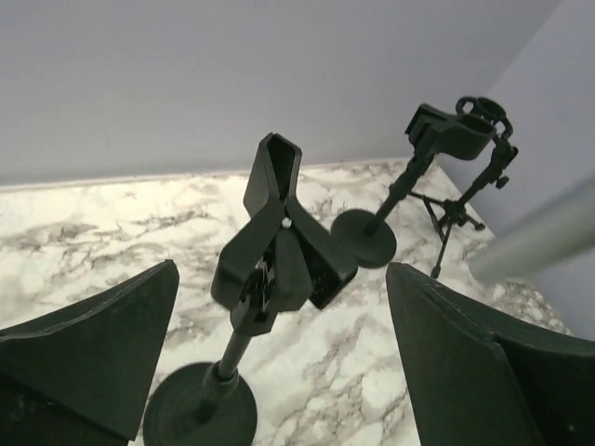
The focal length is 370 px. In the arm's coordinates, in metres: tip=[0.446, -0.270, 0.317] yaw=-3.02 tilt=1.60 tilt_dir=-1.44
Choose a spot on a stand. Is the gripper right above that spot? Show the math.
Stand: at (296, 253)
Spot straight below the gripper: (284, 273)
Gap right in the picture ≈ -0.001 m
Gap up in the picture ≈ -0.002 m
Picture right, in the arm's axes = (cos(yaw), sin(yaw)) = (cos(-3.02), sin(-3.02)) = (-0.993, -0.121)
Picture up, in the arm's axes = (-sin(yaw), cos(yaw)) = (0.121, -0.993)
Move = gap right × picture right + gap up × picture up = -0.001 × (-0.993, -0.121) + (-0.002) × (0.121, -0.993) = (0.001, 0.002) m
New position = tip + move = (0.446, -0.270) + (0.001, 0.002) = (0.447, -0.268) m
Length of the move = √(0.001² + 0.002²) = 0.002 m
Lined up (within 0.02 m)? 0.002 < 0.02, so yes
